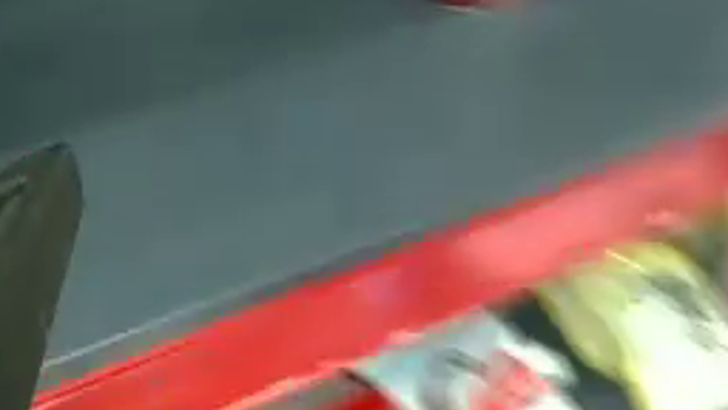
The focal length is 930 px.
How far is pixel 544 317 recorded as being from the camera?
2.965 feet

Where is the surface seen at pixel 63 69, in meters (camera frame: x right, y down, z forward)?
(-0.160, -0.072, 0.502)

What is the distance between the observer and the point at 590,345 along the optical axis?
0.87 metres

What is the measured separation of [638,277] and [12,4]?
623mm

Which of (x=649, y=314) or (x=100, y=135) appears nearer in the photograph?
(x=100, y=135)

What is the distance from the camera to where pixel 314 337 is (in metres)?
0.39

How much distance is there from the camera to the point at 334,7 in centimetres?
54.4

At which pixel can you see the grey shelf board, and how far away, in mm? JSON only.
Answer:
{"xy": [265, 123], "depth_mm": 463}

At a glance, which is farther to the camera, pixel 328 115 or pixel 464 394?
pixel 464 394

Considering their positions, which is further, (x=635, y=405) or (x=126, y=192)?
(x=635, y=405)

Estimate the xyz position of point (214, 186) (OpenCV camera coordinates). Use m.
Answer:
(-0.068, -0.008, 0.427)

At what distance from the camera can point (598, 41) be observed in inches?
20.20

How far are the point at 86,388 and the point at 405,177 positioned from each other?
0.17 meters

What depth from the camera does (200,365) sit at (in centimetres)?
36.7

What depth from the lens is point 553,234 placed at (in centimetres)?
42.4

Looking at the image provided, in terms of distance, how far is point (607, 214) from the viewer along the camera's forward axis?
0.44m

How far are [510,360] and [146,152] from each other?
0.46m

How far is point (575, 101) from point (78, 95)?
25.5 centimetres
